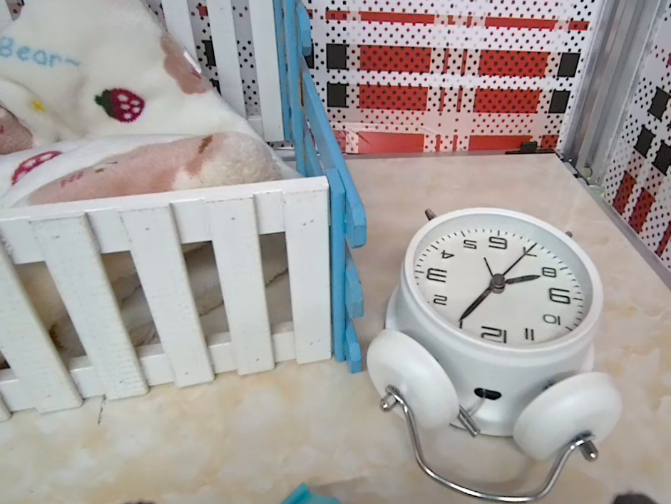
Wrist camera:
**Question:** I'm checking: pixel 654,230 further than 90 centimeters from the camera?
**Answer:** Nope

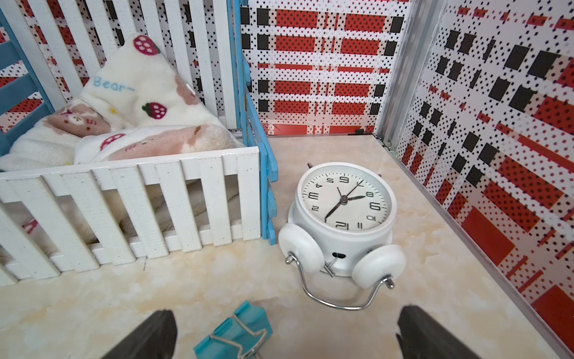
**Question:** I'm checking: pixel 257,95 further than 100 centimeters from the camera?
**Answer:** Nope

